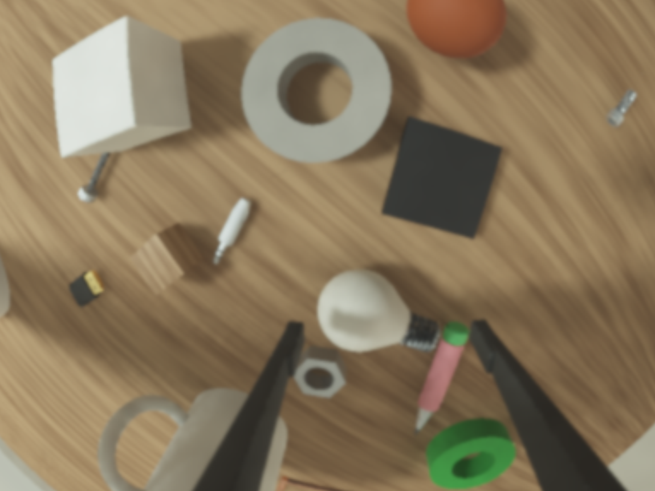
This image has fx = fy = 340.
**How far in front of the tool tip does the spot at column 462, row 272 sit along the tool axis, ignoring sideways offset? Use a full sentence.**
For the fingertips to be even with the spot at column 462, row 272, the arm must advance 49 millimetres.

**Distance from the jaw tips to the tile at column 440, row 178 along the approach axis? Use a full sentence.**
Looking down the gripper's axis, the fingertips are behind the tile at column 440, row 178 by 41 millimetres.

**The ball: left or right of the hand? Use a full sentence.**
The side of the gripper that the ball is on is the right.

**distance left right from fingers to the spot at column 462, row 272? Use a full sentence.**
The TCP must translate sideways to align with the spot at column 462, row 272, by 42 millimetres to the right.

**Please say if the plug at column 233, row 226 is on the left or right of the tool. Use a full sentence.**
To center on the plug at column 233, row 226, the arm must translate left.

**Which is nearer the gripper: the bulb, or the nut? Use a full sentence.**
Out of the bulb and the nut, the TCP is closer to the bulb.

